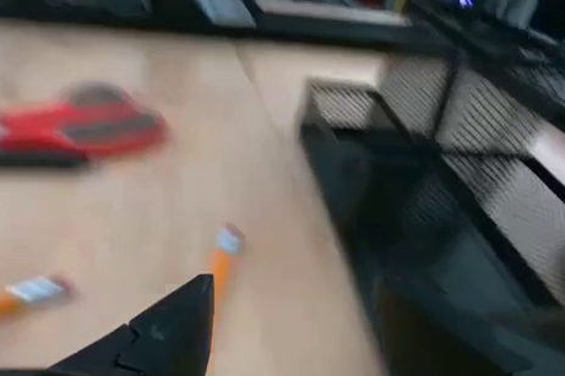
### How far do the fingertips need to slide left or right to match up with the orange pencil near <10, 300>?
About 4.3 inches to the left.

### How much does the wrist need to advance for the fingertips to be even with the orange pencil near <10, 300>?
The orange pencil near <10, 300> is 1.6 inches ahead.

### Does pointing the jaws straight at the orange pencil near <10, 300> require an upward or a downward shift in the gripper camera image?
In the picture, down.

